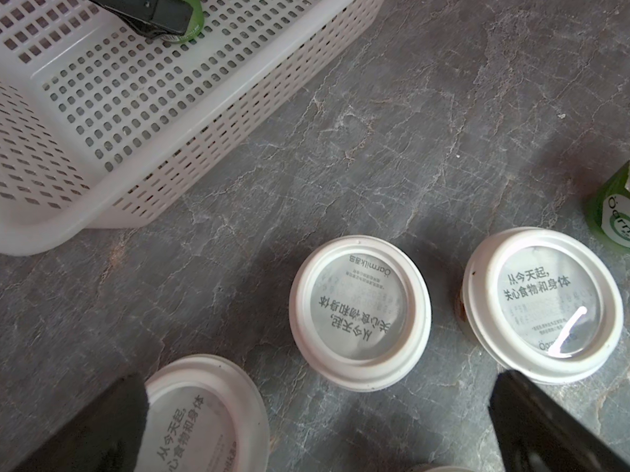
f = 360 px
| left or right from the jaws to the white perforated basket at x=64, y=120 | left |
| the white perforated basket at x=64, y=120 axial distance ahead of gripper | 0.244 metres |
